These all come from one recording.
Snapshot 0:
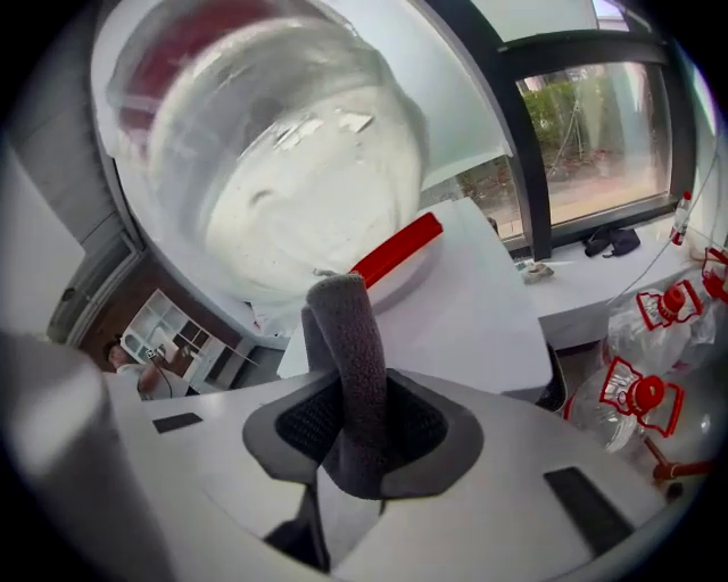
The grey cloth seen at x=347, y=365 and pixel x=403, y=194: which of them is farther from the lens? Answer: pixel x=403, y=194
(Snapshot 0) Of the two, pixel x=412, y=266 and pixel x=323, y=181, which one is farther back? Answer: pixel x=412, y=266
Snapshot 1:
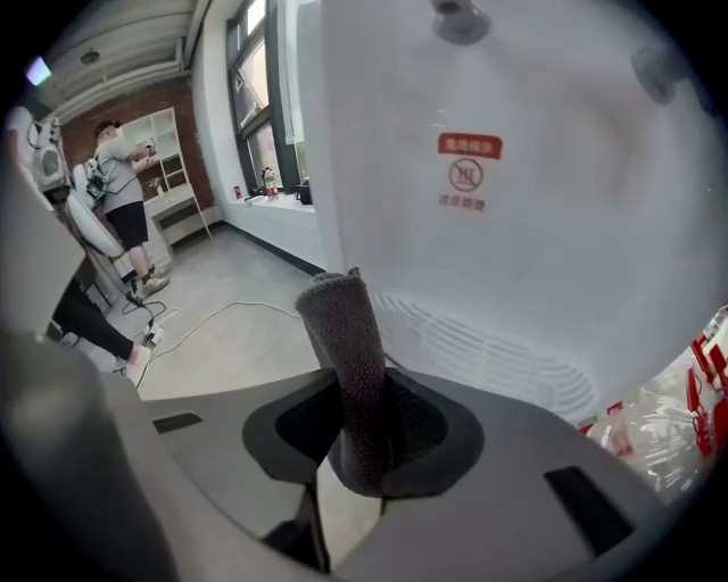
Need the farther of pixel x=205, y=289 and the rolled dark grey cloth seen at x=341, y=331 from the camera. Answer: pixel x=205, y=289
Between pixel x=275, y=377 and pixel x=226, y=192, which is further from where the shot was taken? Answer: pixel x=226, y=192
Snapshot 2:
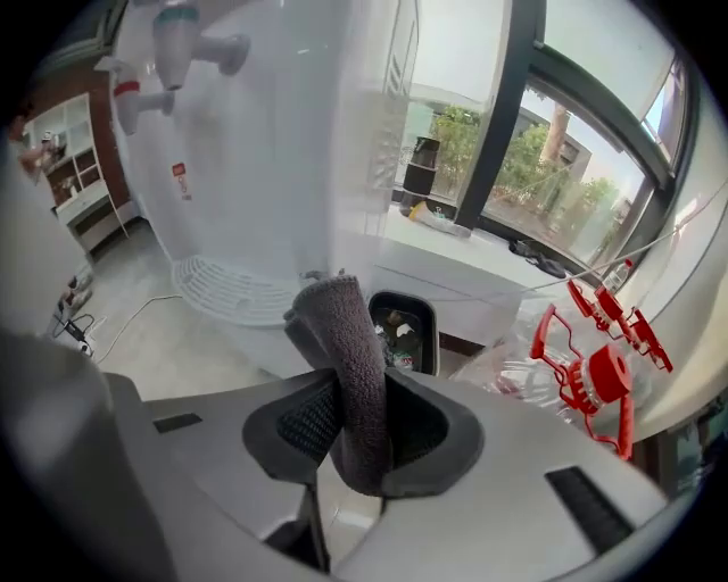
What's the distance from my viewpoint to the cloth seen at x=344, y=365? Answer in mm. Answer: ~88 millimetres
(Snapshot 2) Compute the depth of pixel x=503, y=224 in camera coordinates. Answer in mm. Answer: ~532 millimetres
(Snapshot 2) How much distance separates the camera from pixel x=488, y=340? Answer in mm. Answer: ~546 millimetres
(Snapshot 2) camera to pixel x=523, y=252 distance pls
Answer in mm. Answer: ~490 millimetres
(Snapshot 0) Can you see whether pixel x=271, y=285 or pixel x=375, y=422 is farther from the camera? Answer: pixel x=271, y=285
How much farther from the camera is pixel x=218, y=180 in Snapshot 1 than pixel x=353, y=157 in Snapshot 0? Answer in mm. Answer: 1327 millimetres
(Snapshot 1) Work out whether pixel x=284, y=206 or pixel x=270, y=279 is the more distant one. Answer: pixel x=270, y=279
